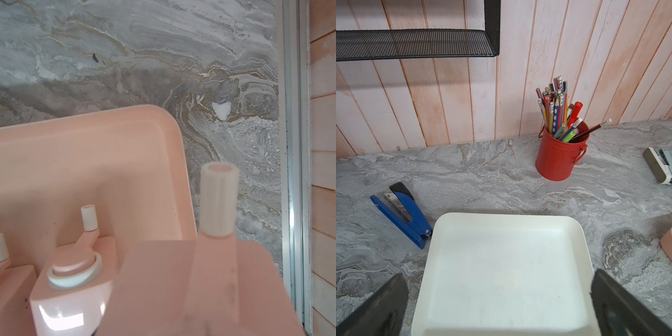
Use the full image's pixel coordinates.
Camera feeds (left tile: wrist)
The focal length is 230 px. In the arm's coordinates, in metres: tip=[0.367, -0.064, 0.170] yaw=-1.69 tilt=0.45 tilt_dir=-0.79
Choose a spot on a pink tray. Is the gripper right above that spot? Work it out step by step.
Pink tray: pixel (25, 130)
Where the gripper would land: (159, 213)
Offset right in the picture ~ -0.104 m
Offset up in the picture ~ 0.075 m
Picture right, in the arm's axes = (cos(yaw), sin(yaw)) = (cos(-1.69), sin(-1.69)) = (-0.119, -0.993)
Picture up, in the arm's axes = (-sin(yaw), cos(yaw)) = (0.993, -0.119)
Move = offset right * picture right + offset up * picture up = -0.104 * (-0.119, -0.993) + 0.075 * (0.993, -0.119) = (0.087, 0.094) m
Goal = tip + move = (0.367, -0.064) + (0.087, 0.094) = (0.454, 0.030) m
Distance to move = sqrt(0.087**2 + 0.094**2) = 0.128 m
Lined up (within 0.02 m)? 0.128 >= 0.02, so no
